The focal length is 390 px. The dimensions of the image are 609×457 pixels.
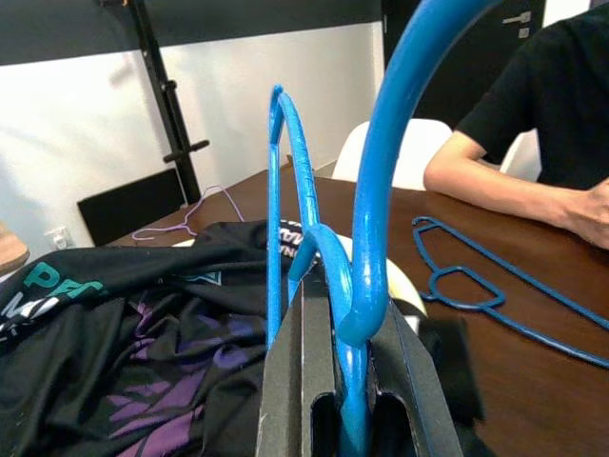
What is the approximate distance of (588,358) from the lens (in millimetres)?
316

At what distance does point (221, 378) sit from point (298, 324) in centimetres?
15.8

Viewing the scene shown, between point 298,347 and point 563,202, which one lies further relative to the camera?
point 563,202

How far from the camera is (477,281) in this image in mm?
433

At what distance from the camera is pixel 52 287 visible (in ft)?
0.871

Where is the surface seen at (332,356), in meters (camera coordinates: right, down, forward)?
(0.005, 0.025, 0.071)

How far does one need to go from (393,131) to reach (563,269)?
0.472 m

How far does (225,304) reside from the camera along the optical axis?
0.283 metres

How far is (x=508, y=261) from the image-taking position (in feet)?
1.523

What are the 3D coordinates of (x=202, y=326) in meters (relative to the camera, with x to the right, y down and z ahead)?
(-0.071, 0.073, 0.274)

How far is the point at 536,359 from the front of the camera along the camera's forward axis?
326mm

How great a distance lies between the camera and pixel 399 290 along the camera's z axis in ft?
0.877

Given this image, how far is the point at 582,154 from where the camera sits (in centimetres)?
63.1

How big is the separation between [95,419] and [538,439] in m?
0.282

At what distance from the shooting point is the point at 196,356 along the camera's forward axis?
0.798 feet

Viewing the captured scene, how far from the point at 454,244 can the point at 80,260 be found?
0.434 metres

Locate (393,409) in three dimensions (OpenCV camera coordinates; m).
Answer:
(0.015, 0.031, 0.064)

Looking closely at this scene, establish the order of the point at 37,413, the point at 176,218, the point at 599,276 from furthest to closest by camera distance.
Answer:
the point at 176,218 > the point at 599,276 > the point at 37,413

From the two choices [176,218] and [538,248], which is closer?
[538,248]

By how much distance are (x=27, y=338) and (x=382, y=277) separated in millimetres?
258

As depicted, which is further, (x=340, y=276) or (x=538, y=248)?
(x=538, y=248)

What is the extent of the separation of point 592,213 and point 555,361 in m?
0.210

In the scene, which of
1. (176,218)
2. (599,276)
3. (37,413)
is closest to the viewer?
(37,413)
